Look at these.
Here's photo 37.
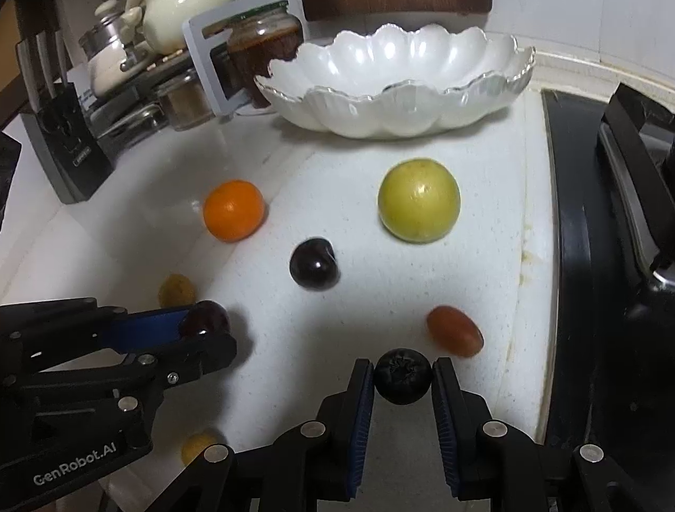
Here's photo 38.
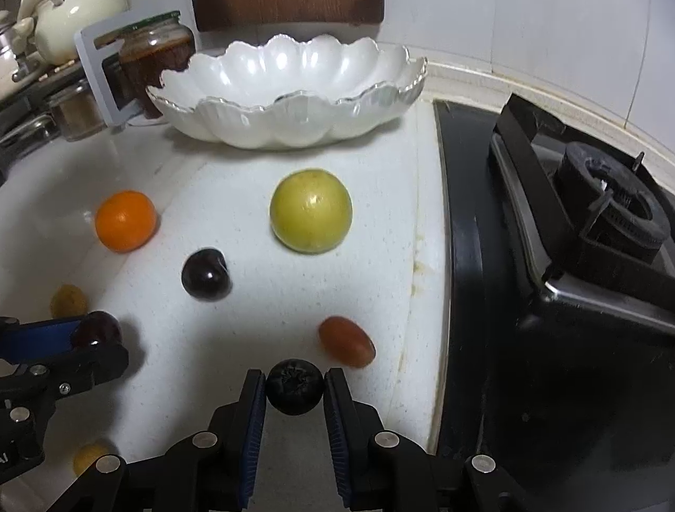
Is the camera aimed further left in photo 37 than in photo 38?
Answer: yes
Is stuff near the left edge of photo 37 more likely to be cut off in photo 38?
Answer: yes
